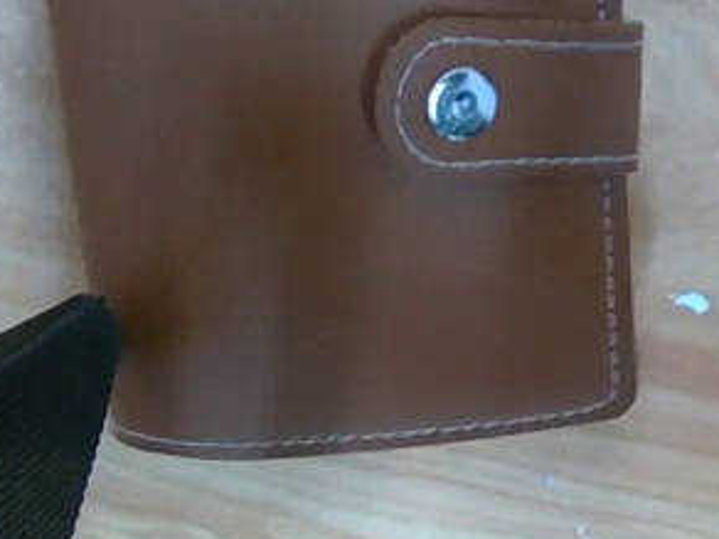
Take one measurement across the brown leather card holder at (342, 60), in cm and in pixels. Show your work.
True size: about 7.6 cm
Edges: (60, 82), (642, 38)
Size in the image = sqrt((642 - 60)^2 + (82 - 38)^2) = 584 px
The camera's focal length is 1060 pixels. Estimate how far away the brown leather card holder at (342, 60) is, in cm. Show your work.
Depth = focal length * true size / size in the image = 1060 * 7.6 / 584 = 13.8 cm
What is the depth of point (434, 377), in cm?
14.6
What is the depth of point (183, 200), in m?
0.14
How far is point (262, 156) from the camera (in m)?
0.14
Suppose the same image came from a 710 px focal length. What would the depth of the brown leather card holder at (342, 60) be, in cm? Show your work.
Depth = focal length * true size / size in the image = 710 * 7.6 / 584 = 9.2 cm
